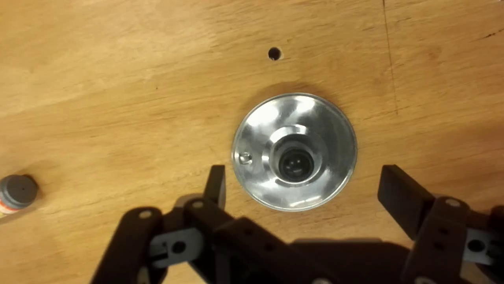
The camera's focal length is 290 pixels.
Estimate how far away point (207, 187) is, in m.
0.129
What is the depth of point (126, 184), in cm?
24.1
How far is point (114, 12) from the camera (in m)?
0.205
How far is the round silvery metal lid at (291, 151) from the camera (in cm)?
22.2
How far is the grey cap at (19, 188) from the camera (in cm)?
23.7
